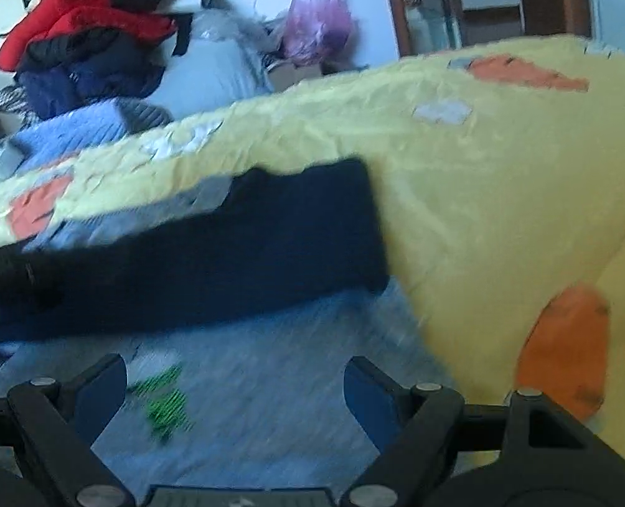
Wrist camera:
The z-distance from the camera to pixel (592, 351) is 7 inches.
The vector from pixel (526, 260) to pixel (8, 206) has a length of 22 inches.
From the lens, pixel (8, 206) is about 19 inches away.
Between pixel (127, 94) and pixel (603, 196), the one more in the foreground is pixel (603, 196).
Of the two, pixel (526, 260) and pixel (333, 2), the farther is pixel (333, 2).
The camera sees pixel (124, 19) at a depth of 58 inches.
